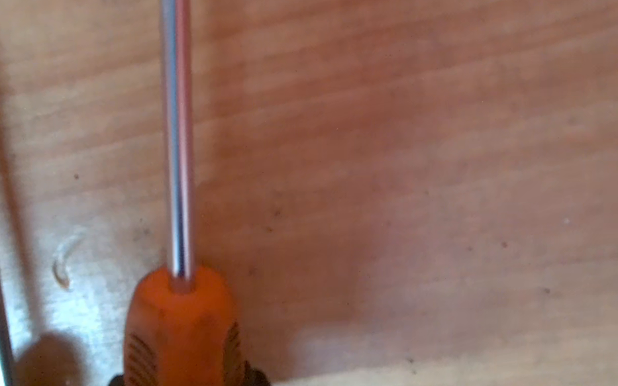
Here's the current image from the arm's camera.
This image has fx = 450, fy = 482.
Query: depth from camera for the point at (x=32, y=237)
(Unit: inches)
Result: 3.2 inches from the camera.
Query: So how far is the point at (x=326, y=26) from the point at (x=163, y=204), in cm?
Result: That's roughly 4.4 centimetres.
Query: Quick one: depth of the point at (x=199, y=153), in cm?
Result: 8.4 centimetres, roughly.
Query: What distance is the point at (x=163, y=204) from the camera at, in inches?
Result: Depth: 3.4 inches.
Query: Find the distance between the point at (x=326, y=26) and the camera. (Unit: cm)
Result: Roughly 8.1 centimetres.
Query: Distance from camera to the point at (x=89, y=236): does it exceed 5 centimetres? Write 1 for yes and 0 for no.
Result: 1
